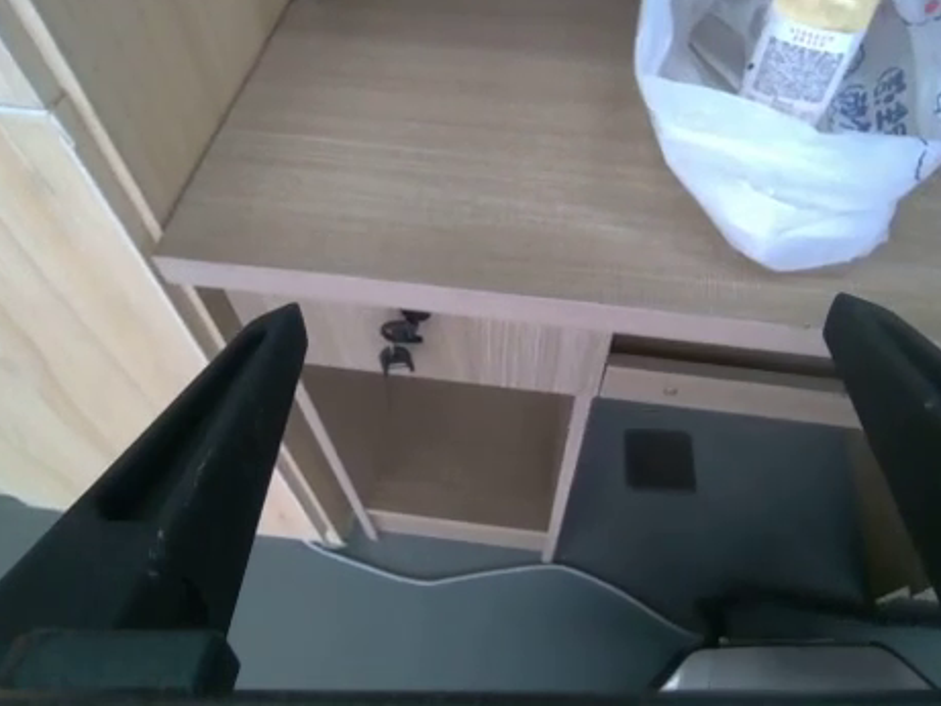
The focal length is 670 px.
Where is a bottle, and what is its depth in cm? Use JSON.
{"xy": [797, 60], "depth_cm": 41.9}
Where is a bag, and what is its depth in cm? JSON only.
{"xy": [797, 186], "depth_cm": 42.0}
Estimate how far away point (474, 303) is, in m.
0.444
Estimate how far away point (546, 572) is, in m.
1.035
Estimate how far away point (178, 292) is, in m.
0.497
